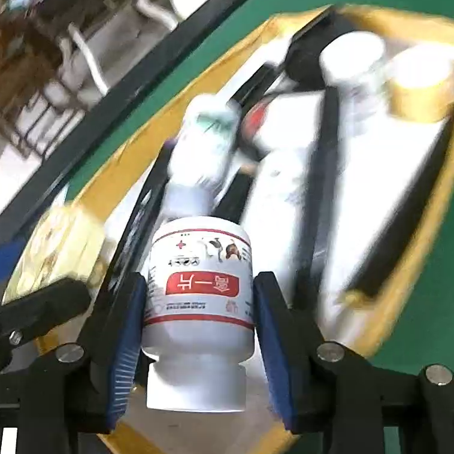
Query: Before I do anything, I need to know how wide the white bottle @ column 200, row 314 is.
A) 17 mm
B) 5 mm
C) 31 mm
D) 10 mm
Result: C
